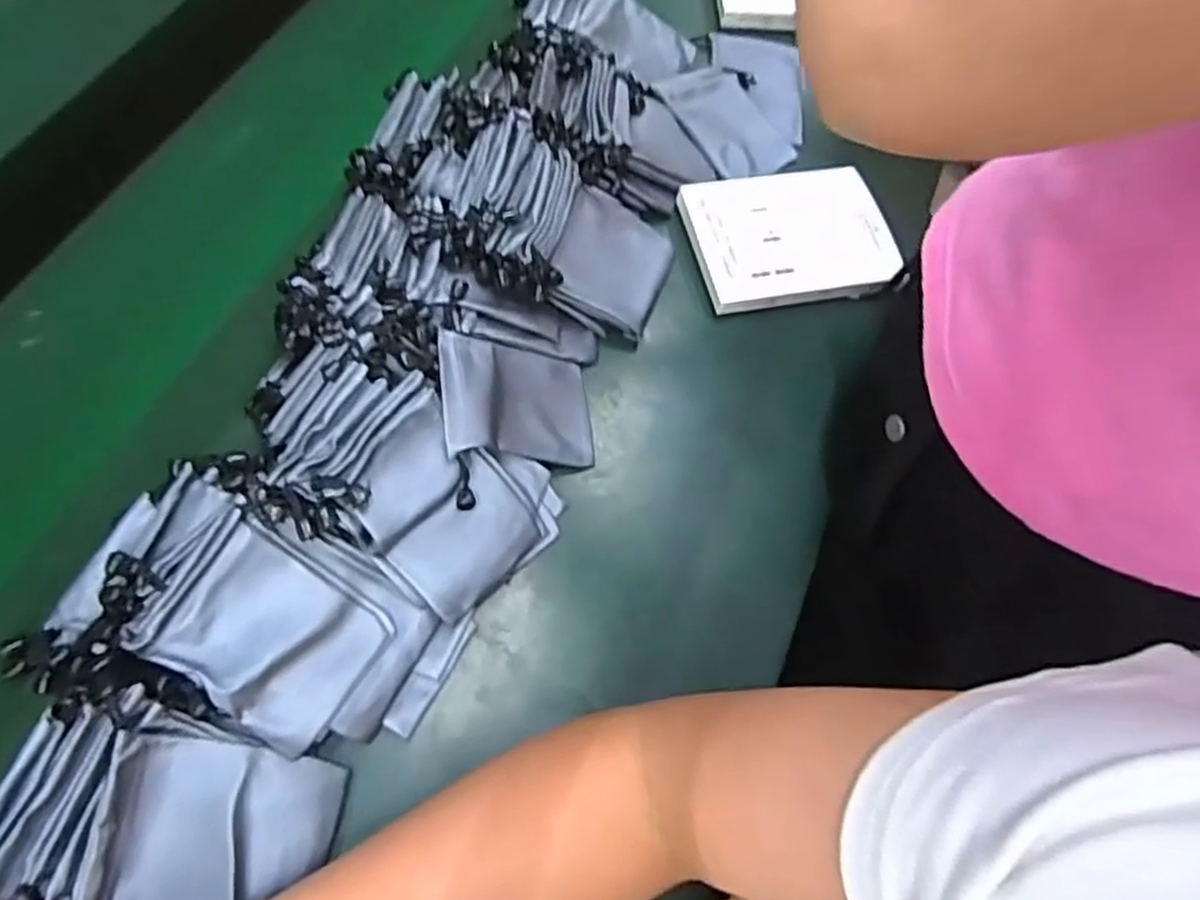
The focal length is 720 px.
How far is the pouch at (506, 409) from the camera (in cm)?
44.4
